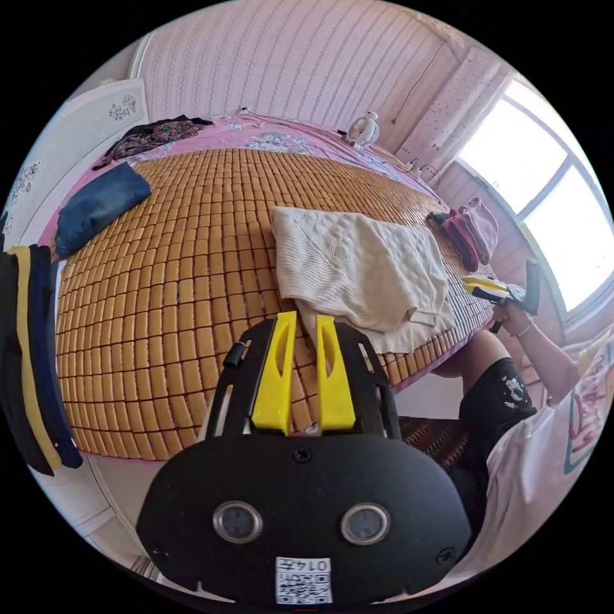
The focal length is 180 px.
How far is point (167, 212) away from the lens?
320 mm

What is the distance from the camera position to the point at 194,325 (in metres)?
0.249

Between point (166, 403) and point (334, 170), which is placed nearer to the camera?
point (166, 403)

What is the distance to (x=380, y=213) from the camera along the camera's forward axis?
577 mm

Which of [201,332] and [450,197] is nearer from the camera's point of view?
[201,332]

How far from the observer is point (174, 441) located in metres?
0.172

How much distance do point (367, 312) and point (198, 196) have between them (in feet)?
1.671

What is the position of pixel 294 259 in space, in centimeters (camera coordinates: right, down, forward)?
(-2.4, -9.6, 31.1)

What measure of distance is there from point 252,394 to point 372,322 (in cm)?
30.6

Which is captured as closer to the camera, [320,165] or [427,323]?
[427,323]

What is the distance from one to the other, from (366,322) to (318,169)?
0.679m

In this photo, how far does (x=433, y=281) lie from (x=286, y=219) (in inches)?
17.98

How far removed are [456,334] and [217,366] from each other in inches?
24.10

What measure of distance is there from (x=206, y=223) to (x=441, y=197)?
244.0 centimetres

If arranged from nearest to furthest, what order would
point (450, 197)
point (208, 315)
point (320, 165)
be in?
1. point (208, 315)
2. point (320, 165)
3. point (450, 197)

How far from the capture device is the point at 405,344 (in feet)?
1.107

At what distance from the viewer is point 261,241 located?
0.349 m

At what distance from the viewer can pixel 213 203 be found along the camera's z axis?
369 millimetres

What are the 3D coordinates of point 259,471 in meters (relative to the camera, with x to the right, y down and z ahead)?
(-0.015, 0.047, 0.040)

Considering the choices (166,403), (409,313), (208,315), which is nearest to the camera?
(166,403)

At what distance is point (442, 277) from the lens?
483mm

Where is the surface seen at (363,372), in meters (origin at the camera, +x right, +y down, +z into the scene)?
(0.026, 0.028, 0.080)

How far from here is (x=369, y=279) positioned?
377mm
